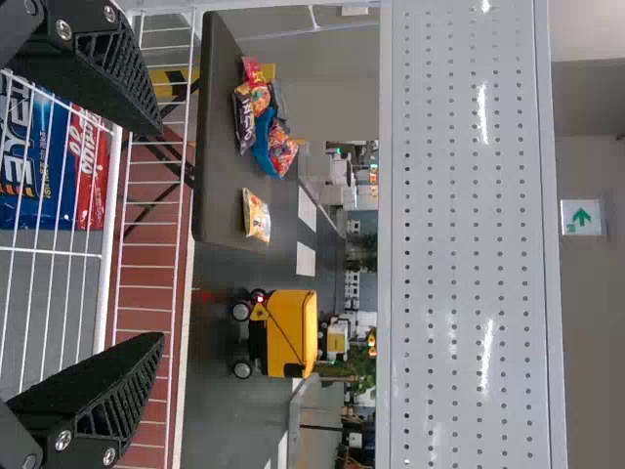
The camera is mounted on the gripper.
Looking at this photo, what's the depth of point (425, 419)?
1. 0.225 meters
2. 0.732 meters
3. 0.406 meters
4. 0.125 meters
3

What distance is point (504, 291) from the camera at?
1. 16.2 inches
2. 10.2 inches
1

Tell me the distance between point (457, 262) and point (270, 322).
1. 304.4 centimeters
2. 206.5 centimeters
1

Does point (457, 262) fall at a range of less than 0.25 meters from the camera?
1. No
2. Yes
1

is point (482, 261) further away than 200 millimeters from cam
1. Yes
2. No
1

